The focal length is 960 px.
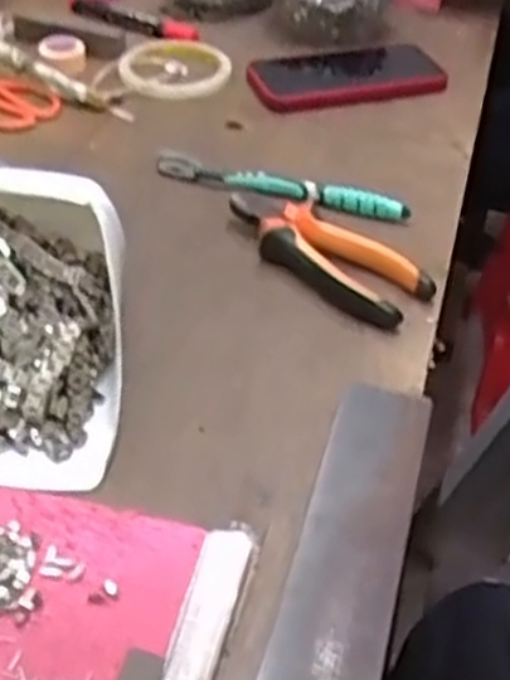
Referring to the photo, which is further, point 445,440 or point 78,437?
point 445,440

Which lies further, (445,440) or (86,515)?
(445,440)

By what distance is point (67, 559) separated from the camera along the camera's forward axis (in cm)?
44.3

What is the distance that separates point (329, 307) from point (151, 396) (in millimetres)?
129

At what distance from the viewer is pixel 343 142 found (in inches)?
29.22

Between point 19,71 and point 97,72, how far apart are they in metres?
0.071

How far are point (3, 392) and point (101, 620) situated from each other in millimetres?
135

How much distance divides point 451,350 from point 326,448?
43.47 inches

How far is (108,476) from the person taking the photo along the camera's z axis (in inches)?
19.22

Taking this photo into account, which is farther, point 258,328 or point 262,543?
point 258,328

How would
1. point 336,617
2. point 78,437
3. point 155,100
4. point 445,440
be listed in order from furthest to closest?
1. point 445,440
2. point 155,100
3. point 78,437
4. point 336,617

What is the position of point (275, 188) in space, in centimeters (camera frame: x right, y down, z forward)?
(1.4, -10.9, 68.4)

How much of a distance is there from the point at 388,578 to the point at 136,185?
14.39 inches

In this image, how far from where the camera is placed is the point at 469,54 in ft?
2.925

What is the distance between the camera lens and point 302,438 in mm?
516

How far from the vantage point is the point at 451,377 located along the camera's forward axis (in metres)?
1.533

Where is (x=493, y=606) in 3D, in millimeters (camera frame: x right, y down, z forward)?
(143, 159, 592)

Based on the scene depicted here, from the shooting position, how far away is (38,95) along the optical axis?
2.545 ft

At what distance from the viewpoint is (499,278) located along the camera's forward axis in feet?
5.224

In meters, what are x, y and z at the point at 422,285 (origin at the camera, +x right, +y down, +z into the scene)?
(0.104, -0.034, 0.595)

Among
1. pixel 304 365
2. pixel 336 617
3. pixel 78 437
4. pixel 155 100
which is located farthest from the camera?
pixel 155 100

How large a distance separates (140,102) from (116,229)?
0.931 ft

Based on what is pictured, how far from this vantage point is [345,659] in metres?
0.419
